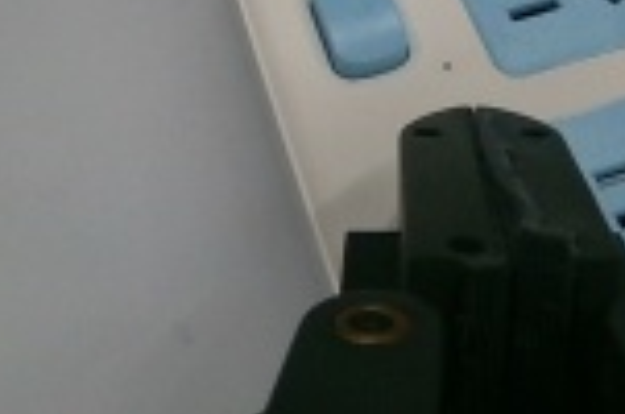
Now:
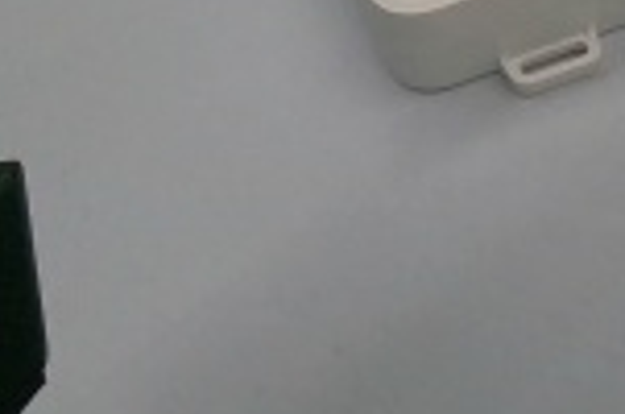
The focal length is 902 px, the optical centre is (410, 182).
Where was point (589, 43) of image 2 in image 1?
out of view
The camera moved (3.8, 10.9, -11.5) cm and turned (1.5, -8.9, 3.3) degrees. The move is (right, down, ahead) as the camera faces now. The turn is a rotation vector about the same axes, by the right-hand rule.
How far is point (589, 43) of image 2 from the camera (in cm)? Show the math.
Same point in image 1: out of view, so can't triangulate
Estimated depth ≈ 20.1 cm
